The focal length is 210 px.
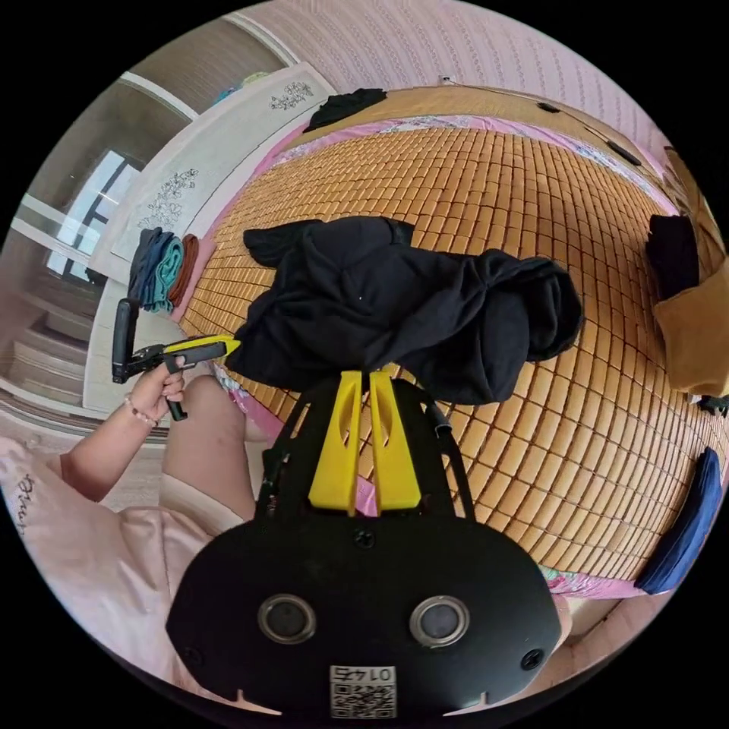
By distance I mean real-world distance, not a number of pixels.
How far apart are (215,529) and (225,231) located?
948 mm

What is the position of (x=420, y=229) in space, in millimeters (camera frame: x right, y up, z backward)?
(88, 221, -282)

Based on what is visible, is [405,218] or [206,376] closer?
[405,218]

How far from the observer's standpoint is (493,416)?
0.197m

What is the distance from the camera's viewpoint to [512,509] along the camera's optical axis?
0.165m

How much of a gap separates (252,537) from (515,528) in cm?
25.7

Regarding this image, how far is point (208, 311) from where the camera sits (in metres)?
0.496

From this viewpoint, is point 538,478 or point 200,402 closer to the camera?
point 538,478

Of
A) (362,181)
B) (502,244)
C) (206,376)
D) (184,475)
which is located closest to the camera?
(502,244)

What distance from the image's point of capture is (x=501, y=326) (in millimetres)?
169

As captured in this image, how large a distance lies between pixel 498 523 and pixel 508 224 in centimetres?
38.9

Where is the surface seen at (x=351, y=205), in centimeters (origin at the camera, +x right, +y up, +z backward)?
(-2.3, 33.6, -35.3)

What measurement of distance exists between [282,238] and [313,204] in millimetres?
116

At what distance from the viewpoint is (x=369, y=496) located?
0.231 metres

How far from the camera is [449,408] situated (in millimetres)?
218

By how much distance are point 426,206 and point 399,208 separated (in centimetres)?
4.8

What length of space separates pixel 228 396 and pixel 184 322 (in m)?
0.419

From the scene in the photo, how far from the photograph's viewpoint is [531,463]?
16.9 cm

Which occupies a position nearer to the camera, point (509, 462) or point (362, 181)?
point (509, 462)

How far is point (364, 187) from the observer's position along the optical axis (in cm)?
35.3

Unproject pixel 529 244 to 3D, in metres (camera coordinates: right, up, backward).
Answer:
(0.227, 0.173, -0.207)

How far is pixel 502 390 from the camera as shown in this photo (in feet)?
0.564

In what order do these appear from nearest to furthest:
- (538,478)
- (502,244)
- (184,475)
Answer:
(538,478) < (502,244) < (184,475)
